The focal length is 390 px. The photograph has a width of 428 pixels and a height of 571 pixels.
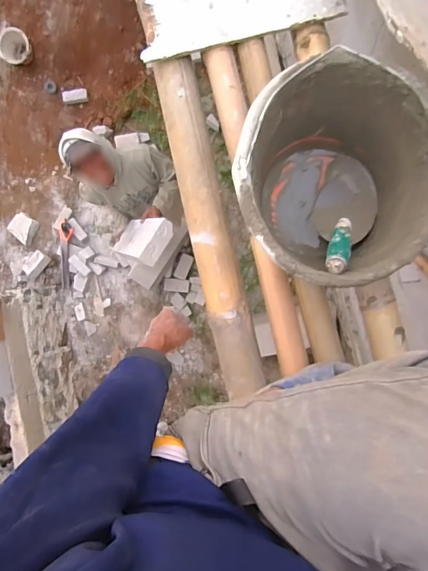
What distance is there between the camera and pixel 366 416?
0.311 m

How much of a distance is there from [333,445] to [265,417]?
0.087m

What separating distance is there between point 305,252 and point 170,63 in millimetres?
418

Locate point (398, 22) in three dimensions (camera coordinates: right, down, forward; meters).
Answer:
(0.234, -0.334, 0.502)

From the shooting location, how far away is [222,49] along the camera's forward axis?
2.275 feet

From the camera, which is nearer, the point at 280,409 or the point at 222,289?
the point at 280,409

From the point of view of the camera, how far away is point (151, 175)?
1911 mm

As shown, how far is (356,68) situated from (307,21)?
0.278m

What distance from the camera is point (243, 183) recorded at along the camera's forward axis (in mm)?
487

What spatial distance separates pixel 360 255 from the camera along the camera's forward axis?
0.568 metres

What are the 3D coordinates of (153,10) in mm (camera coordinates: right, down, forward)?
(-110, -495, 706)

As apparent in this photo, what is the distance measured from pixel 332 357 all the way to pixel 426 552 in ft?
1.272

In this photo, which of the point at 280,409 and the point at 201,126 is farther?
the point at 201,126

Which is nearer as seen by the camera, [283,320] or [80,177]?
[283,320]

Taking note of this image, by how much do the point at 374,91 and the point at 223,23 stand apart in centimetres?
33.2

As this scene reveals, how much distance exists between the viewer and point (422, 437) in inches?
10.83

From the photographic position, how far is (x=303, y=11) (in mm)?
694

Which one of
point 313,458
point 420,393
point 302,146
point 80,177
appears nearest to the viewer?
point 420,393

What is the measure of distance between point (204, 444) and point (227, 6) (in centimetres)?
72.0

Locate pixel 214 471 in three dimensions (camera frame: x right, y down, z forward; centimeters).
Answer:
(0.0, 20.4, 42.7)

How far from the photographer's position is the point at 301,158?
68.3 cm

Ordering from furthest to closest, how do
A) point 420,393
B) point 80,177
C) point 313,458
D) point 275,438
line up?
point 80,177
point 275,438
point 313,458
point 420,393

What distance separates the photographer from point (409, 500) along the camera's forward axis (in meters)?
0.275
